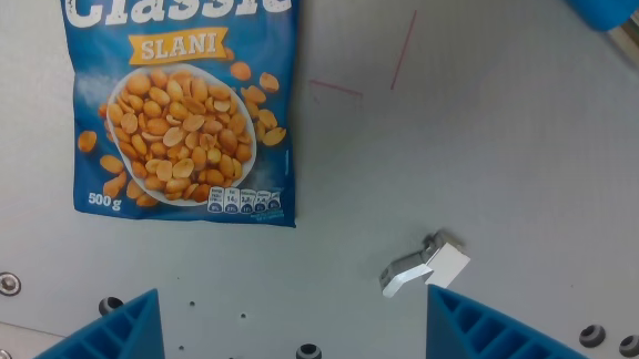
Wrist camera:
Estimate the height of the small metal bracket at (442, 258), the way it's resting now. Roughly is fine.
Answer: It stands 1 inch high.
